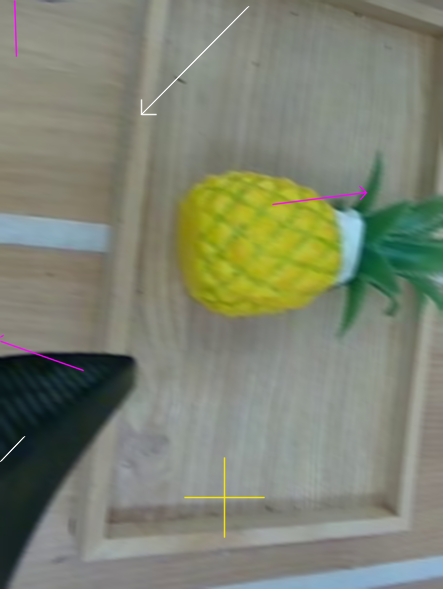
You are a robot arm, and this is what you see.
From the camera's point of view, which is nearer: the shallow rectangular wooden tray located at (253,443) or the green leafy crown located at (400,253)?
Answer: the green leafy crown
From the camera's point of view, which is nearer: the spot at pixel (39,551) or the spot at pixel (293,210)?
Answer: the spot at pixel (293,210)
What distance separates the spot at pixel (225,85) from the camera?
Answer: ~0.287 meters
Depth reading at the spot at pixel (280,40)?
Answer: ~0.294 meters
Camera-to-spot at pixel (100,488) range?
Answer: ~0.271 meters
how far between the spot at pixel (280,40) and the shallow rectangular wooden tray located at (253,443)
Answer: ~0.189 meters
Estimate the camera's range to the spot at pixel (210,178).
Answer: ~0.255 meters
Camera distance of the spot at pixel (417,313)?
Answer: ~0.319 meters
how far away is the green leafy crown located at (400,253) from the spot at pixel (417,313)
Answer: ~0.062 meters
